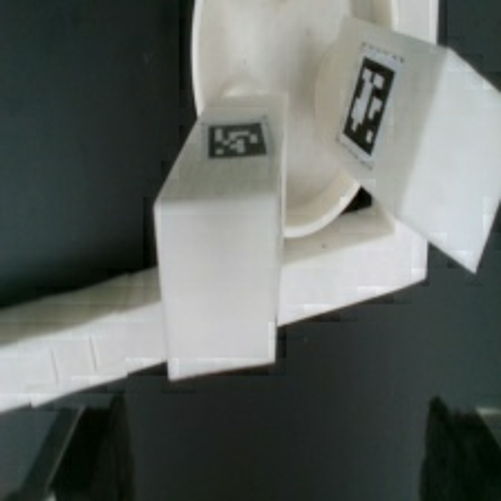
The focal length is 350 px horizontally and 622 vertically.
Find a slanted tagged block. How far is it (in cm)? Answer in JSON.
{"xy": [218, 213], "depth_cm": 10.1}
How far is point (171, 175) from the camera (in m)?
0.109
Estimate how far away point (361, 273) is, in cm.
19.9
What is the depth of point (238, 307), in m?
0.110
